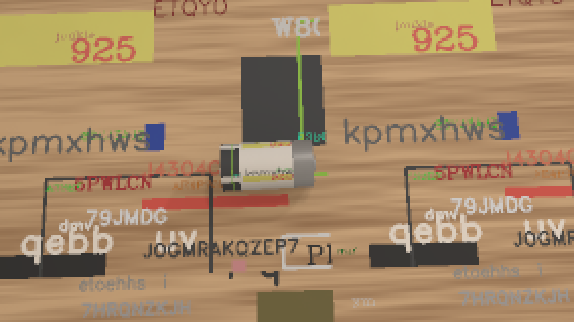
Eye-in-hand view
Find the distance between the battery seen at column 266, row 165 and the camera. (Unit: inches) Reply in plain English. In camera coordinates, the battery seen at column 266, row 165 has a depth of 17.2 inches.
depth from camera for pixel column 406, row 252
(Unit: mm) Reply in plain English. From where the picture was taken, pixel column 406, row 252 is about 448 millimeters away.
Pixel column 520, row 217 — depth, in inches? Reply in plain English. Pixel column 520, row 217 has a depth from the camera of 17.8 inches.
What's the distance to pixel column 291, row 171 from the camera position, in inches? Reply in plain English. Pixel column 291, row 171 sits 17.2 inches from the camera.
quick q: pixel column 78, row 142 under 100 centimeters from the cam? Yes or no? yes
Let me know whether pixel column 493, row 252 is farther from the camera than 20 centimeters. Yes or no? yes
